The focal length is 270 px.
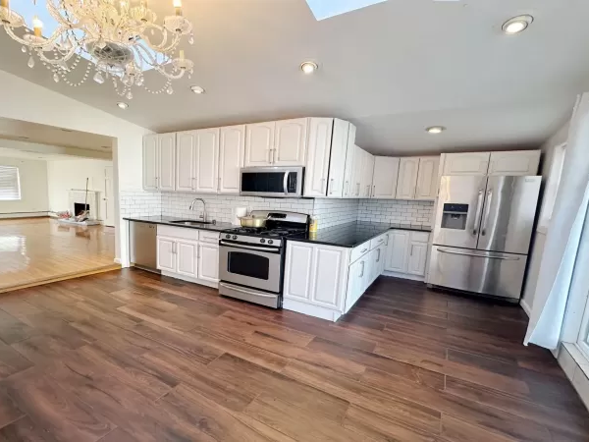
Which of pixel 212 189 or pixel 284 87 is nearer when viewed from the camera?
pixel 284 87

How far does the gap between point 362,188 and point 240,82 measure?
2506 mm

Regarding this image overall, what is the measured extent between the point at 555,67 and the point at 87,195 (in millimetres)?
11382

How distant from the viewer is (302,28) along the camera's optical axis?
2.14m

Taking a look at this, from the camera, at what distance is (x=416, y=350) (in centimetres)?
263

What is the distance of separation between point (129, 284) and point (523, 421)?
4.22 meters

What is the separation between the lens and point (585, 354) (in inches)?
96.0

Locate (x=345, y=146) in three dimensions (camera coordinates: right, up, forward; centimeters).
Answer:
(61, 94, 356)

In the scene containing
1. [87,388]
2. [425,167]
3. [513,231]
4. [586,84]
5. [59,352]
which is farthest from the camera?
[425,167]

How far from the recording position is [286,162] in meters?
3.44

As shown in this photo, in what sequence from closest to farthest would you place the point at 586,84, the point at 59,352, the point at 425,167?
the point at 59,352
the point at 586,84
the point at 425,167

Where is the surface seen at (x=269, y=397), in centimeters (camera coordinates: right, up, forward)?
(-18, -120, 186)

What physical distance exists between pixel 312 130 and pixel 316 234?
49.7 inches

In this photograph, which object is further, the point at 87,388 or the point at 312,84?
the point at 312,84

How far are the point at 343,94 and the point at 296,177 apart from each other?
102cm

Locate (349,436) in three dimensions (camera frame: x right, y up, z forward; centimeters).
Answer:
(31, -125, 163)

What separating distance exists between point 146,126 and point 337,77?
3414 mm

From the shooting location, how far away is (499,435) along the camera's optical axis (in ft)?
5.78

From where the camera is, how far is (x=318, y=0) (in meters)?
1.97

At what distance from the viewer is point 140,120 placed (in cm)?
422

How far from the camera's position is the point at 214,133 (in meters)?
3.90

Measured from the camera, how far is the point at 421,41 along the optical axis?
7.16 feet

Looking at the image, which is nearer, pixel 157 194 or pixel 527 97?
pixel 527 97
